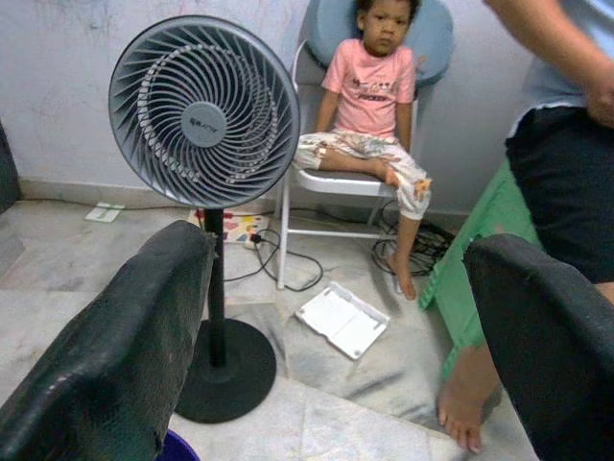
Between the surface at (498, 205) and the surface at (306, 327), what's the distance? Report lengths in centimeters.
61.2 centimeters.
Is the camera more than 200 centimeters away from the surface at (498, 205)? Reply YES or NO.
NO.
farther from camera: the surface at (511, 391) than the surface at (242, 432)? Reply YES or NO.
NO.
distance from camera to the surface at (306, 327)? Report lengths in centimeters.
111.7 centimeters.
